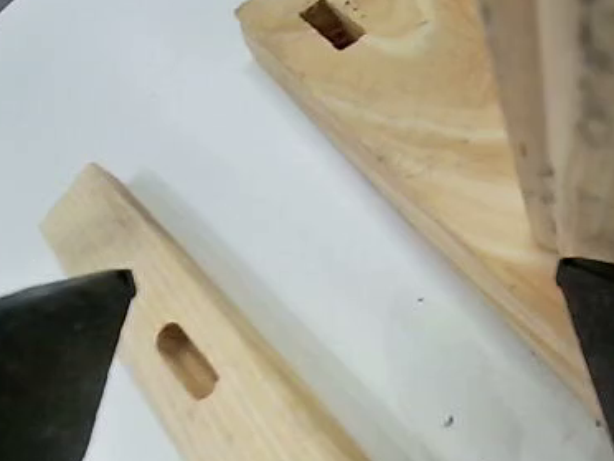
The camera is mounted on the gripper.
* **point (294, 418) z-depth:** 14.6 centimetres
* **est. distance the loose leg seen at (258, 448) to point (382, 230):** 9.1 centimetres
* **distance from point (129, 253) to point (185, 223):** 3.6 centimetres
